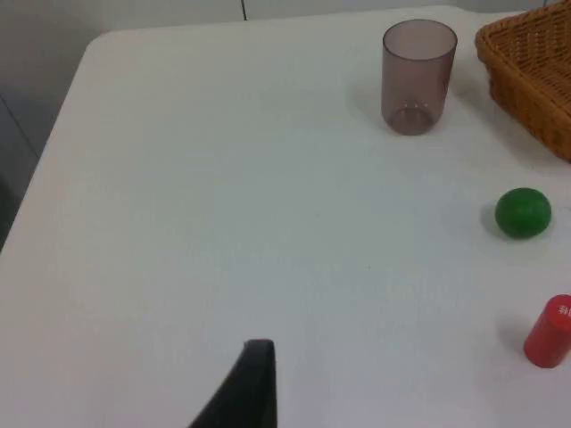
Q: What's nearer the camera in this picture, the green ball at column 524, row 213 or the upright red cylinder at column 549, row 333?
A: The upright red cylinder.
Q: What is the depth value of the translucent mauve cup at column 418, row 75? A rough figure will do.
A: 51 cm.
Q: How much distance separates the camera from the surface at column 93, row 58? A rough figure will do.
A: 73 cm.
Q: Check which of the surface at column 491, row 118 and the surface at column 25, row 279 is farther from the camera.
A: The surface at column 491, row 118.
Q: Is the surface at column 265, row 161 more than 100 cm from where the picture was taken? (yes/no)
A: No.
